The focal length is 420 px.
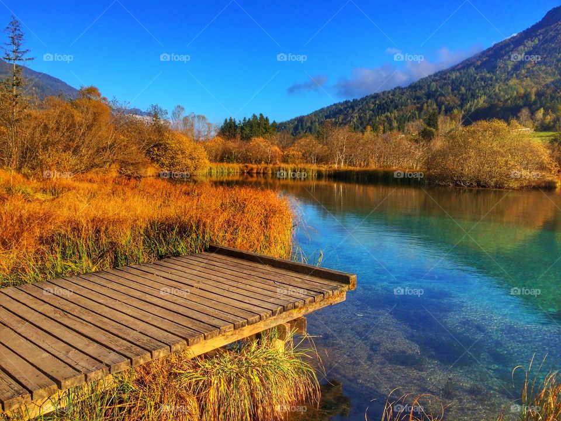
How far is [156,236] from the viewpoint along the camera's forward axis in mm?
7016

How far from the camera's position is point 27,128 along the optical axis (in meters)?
15.7

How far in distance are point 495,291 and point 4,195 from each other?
34.8ft

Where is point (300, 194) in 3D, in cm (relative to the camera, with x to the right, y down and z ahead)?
(121, -97, 2528)

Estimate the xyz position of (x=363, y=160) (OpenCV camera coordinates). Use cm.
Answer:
(1017, -610, 5134)

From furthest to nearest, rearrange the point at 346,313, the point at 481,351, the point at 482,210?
1. the point at 482,210
2. the point at 346,313
3. the point at 481,351

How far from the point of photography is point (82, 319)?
3.77m

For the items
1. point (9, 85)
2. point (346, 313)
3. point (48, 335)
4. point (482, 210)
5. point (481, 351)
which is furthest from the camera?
point (9, 85)

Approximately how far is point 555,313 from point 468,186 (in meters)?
27.6

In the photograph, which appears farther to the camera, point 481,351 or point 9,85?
point 9,85

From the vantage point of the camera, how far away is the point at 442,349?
552cm

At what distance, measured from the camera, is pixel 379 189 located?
97.7 ft

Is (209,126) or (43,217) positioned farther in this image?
(209,126)

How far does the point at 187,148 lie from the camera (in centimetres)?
3416

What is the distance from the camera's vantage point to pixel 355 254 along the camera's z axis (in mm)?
10773

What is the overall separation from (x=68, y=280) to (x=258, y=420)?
297 cm

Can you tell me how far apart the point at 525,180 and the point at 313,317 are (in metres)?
29.6

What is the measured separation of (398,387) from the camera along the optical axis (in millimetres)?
4473

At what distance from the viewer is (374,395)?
4336 mm

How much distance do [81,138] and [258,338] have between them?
16477mm

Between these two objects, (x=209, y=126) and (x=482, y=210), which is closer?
(x=482, y=210)

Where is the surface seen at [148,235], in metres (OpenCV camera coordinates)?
(-2.21, 0.43, 7.05)

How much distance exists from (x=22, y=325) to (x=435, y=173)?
35.1 m
